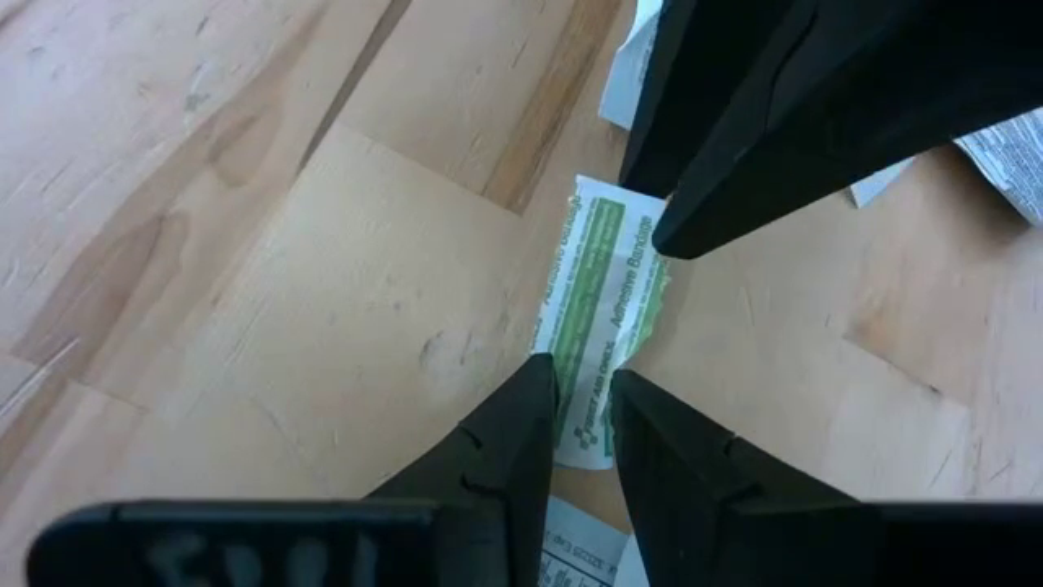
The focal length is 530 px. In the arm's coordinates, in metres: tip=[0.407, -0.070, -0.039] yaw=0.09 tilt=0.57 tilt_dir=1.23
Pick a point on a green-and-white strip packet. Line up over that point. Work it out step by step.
Green-and-white strip packet: pixel (607, 282)
Spot straight below the gripper: (575, 389)
Error right in the picture ≈ 0.004 m
Error up in the picture ≈ 0.022 m
Picture right, in the arm's axes = (cos(yaw), sin(yaw)) = (cos(0.09), sin(0.09)) = (0.996, 0.090)
Picture up, in the arm's axes = (-sin(yaw), cos(yaw)) = (-0.090, 0.996)
Move = error right · picture right + error up · picture up = 0.004 · (0.996, 0.090) + 0.022 · (-0.090, 0.996) = (0.002, 0.022) m
Target = tip + move = (0.407, -0.070) + (0.002, 0.022) = (0.409, -0.048) m
Distance to move = √(0.002² + 0.022²) = 0.022 m
Lined up before the move (within 0.02 m)? 0.022 ≥ 0.02, so no
